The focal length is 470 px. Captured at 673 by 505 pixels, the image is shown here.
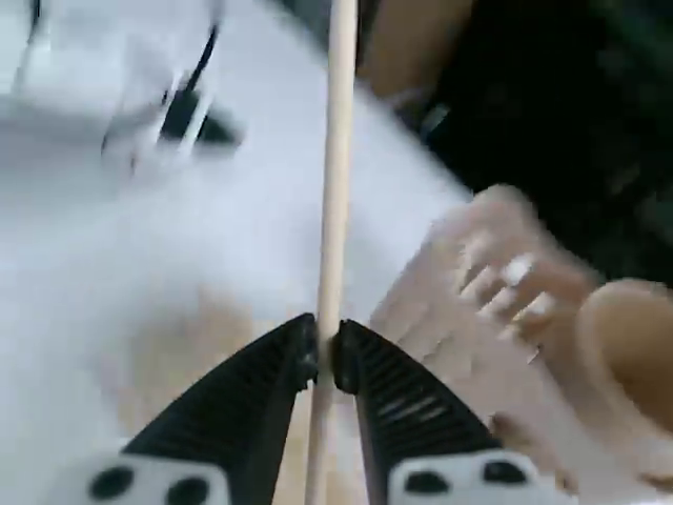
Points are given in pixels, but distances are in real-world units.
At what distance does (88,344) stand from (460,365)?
227 mm

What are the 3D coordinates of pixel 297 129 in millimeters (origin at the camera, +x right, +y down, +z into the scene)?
(-55, -131, 505)

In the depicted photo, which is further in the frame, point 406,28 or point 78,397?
point 406,28

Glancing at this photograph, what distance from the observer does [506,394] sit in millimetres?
218

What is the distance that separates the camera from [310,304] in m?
0.376

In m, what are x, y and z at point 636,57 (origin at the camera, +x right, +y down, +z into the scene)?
(0.681, -0.462, 1.121)

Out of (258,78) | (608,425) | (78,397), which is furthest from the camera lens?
(258,78)

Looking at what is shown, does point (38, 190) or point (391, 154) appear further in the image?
point (391, 154)

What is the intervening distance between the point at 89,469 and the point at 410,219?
42.8cm

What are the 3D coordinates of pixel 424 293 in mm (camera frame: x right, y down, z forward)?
(38, 20, 237)

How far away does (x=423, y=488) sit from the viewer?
0.074 metres

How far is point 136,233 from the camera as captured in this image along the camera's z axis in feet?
1.176

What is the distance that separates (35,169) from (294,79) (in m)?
0.302

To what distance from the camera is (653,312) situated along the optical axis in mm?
232

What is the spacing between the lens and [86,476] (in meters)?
0.074

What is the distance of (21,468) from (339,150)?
253mm

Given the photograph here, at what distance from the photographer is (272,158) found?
464 millimetres

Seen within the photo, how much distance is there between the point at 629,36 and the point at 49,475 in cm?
127.6

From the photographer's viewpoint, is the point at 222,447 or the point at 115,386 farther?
the point at 115,386

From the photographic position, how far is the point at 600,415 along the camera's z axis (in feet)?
0.616

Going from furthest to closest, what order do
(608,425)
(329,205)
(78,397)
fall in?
(78,397), (608,425), (329,205)

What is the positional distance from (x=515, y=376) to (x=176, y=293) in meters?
0.238

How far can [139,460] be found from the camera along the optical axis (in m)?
0.077
